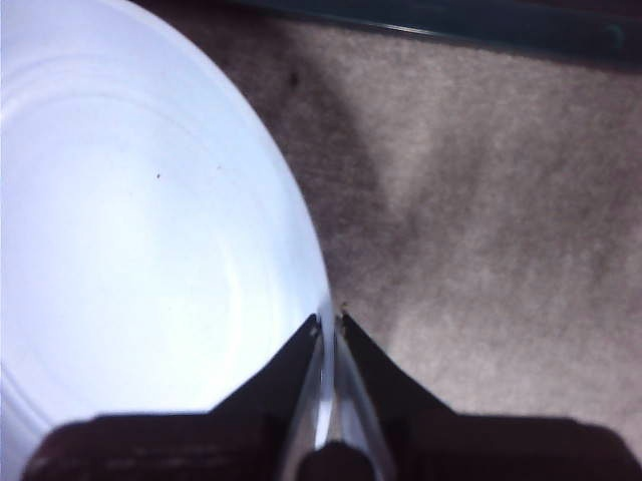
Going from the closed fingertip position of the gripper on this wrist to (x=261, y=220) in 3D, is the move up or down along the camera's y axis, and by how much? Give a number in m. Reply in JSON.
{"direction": "up", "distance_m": 0.032}

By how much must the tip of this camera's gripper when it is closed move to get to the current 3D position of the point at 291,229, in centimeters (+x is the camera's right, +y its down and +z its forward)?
(-1.2, -2.9, 0.7)

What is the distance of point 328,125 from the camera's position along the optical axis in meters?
0.14

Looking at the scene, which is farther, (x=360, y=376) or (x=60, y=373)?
(x=60, y=373)

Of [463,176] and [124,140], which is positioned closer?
[463,176]

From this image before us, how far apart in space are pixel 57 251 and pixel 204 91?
0.09 meters

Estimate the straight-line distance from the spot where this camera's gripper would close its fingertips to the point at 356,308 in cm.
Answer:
1.5

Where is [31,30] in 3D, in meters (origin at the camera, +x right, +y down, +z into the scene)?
(-0.095, -0.067, 0.144)

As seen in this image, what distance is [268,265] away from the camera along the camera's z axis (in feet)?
0.48

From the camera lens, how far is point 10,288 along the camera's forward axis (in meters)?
0.18

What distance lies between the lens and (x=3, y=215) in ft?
0.57

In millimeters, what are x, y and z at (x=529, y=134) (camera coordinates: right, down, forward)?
(52, -27, 119)

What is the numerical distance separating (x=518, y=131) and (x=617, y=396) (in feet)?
0.26

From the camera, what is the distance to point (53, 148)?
16.2 cm

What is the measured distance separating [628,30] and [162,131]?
13.2cm

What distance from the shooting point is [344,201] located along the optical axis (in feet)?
0.46

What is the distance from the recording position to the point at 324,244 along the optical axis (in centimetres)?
14.4

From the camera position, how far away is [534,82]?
116 mm

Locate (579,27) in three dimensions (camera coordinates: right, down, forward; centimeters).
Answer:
(5.9, -5.0, 10.7)

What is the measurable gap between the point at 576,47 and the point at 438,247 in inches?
2.37

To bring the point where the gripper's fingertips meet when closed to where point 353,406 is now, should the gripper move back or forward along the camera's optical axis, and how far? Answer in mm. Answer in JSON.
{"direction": "back", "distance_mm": 36}

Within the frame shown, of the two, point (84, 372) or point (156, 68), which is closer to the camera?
point (156, 68)

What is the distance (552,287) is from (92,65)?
15.6 cm

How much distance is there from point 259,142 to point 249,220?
1.00 inches

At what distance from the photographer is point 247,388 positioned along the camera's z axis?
3.48 inches

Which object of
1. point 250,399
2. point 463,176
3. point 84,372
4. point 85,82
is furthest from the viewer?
point 84,372

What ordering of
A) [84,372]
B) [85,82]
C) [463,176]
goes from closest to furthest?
[463,176] < [85,82] < [84,372]
